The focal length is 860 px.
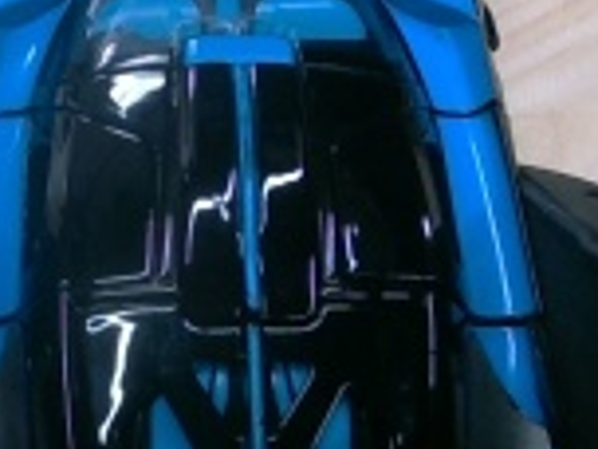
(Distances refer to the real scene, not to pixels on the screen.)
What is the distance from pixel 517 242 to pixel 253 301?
0.027 meters

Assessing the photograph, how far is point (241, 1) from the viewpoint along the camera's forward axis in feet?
0.299

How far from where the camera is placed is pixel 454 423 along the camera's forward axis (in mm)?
80

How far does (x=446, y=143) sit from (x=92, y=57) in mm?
37

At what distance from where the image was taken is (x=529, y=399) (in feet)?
0.269

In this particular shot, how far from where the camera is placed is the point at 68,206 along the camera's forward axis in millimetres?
80

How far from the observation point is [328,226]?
8.2 centimetres

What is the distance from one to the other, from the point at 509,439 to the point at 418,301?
0.014m

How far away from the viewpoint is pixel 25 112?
84 mm

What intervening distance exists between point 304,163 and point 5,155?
0.098 feet

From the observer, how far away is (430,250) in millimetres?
85

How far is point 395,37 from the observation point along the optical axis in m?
0.093

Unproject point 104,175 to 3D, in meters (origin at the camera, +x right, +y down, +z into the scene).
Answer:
(-0.019, -0.005, 0.081)

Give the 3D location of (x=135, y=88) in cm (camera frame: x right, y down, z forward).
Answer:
(-1.6, -1.4, 8.3)

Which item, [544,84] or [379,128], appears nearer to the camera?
[379,128]

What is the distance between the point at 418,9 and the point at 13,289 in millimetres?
52

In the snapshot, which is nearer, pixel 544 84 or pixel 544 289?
pixel 544 289

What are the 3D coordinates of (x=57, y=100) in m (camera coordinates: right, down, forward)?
(-0.025, -0.013, 0.084)

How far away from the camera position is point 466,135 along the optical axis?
0.090 m
